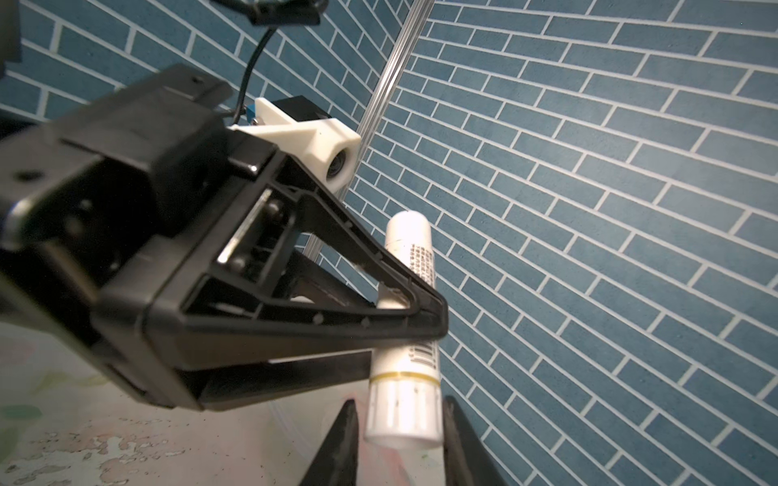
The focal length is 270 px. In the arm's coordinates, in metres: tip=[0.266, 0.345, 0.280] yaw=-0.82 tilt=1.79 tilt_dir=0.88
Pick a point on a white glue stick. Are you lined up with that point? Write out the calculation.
White glue stick: pixel (403, 402)
Going straight down, the gripper lands at: (392, 411)
Error right in the picture ≈ -0.002 m
Error up in the picture ≈ -0.008 m (measured in the arm's xy plane; from this camera angle, the point appears above the landing spot)
Picture right, in the arm's axes = (cos(yaw), sin(yaw)) = (cos(-0.82), sin(-0.82)) = (0.682, -0.731)
Picture up, in the arm's axes = (-sin(yaw), cos(yaw)) = (0.731, 0.682)
Move = error right × picture right + error up × picture up = -0.002 × (0.682, -0.731) + (-0.008) × (0.731, 0.682) = (-0.007, -0.004) m
Target = tip + move = (0.266, 0.345) + (-0.007, -0.004) = (0.259, 0.341) m
Length of the move = √((-0.007)² + (-0.004)²) = 0.008 m
Lined up (within 0.02 m)? 0.008 < 0.02, so yes
